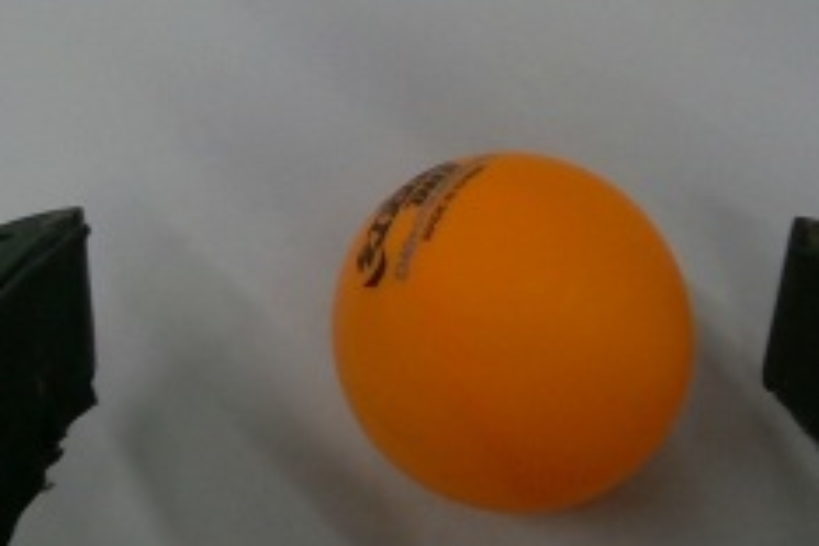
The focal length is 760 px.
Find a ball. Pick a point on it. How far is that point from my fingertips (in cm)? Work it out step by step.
Where the fingertips would meet: at (412, 229), depth ~ 11.2 cm
Ball: at (512, 330), depth ~ 7.3 cm
Forward = object depth - fingertip depth = 7.3 - 11.2 = -3.9 cm
Right of the fingertips ~ 0.7 cm
Down from the fingertips ~ 0.7 cm
Distance = sqrt(forward**2 + right**2 + down**2) = sqrt((-3.9)**2 + 0.7**2 + 0.7**2) = 4.0 cm
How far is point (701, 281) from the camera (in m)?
0.109
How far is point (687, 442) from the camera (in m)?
0.099
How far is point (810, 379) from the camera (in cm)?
8.0
